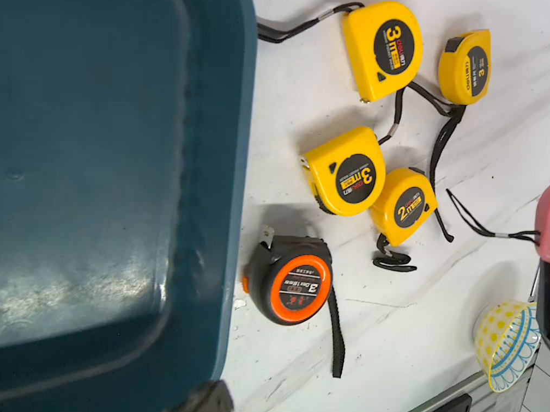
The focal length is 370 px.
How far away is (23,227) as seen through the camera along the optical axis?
0.727ft

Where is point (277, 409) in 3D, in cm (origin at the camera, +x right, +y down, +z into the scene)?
(0.7, 16.6, 34.5)

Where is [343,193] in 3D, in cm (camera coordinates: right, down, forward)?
(5.1, -0.9, 26.2)

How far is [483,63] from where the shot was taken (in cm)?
28.2

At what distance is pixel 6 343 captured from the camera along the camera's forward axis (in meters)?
0.236

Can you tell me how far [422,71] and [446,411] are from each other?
43.0 cm

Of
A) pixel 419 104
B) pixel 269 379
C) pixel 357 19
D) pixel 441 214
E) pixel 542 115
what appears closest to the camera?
pixel 357 19

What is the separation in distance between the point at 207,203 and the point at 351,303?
0.612 feet

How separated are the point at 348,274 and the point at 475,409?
0.404 metres

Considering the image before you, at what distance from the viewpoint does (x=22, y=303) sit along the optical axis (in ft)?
0.767

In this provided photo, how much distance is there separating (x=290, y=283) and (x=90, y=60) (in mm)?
158

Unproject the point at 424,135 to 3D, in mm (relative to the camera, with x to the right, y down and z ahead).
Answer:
(137, -61, 313)

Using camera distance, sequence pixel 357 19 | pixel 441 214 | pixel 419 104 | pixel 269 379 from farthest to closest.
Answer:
pixel 441 214 > pixel 269 379 > pixel 419 104 > pixel 357 19

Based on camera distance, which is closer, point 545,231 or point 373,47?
point 545,231

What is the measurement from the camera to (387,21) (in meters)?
0.232

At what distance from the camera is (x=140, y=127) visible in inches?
8.81

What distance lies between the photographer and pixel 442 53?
0.278 meters

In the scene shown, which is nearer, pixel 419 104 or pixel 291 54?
pixel 291 54

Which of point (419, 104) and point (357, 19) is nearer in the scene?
point (357, 19)

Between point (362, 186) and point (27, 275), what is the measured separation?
190mm

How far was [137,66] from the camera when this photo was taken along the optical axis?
0.699 ft

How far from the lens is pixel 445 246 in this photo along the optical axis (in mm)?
377

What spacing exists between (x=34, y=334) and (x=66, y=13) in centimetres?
15.2
